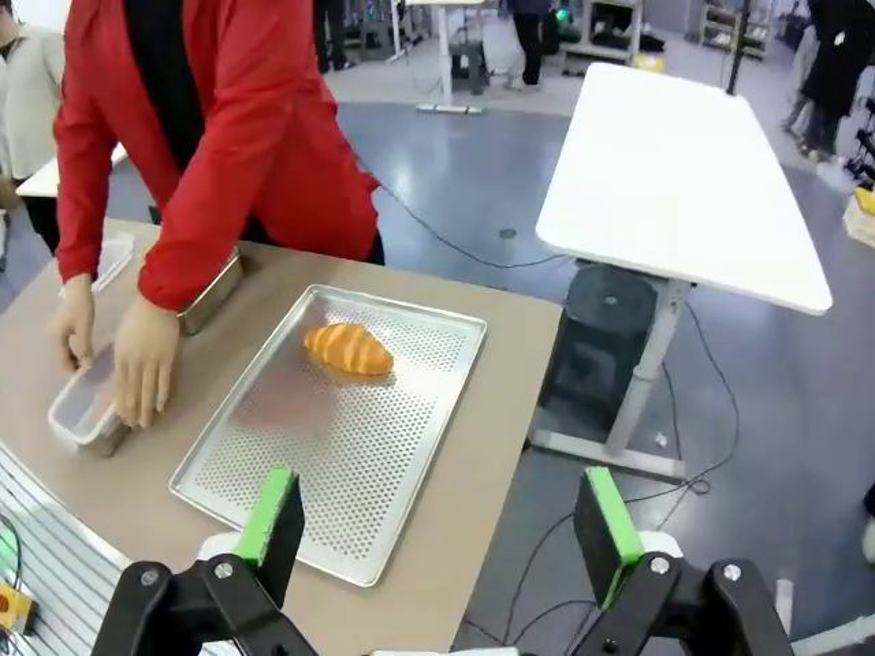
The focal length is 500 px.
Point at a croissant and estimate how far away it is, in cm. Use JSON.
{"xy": [347, 349], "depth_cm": 66.1}
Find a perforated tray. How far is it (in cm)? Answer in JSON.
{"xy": [328, 463], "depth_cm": 59.0}
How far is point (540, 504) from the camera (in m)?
1.432
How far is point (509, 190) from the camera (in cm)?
255.6
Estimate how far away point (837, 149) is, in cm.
284.3
